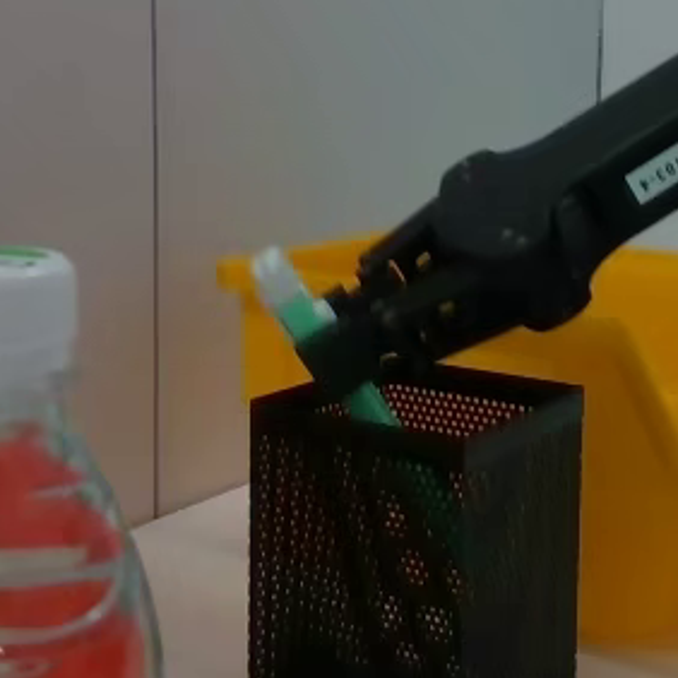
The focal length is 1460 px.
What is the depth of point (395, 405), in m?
0.467
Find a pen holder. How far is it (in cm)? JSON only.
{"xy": [414, 544], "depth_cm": 38.8}
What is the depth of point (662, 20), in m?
0.920
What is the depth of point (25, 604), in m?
0.225
